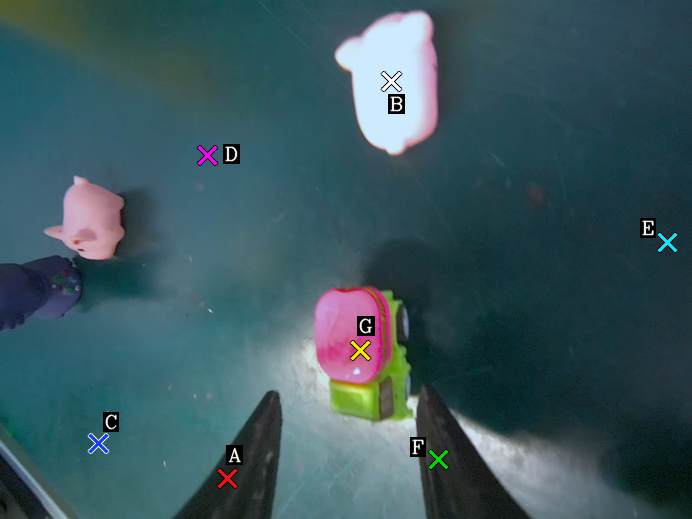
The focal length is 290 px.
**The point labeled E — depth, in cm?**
9.1

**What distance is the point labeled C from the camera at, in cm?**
22.2

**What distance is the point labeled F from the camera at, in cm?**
7.8

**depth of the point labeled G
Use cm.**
9.3

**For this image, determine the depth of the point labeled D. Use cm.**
16.3

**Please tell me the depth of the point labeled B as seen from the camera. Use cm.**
9.5

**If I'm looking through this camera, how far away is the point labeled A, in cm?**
6.4

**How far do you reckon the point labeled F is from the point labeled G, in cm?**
3.2

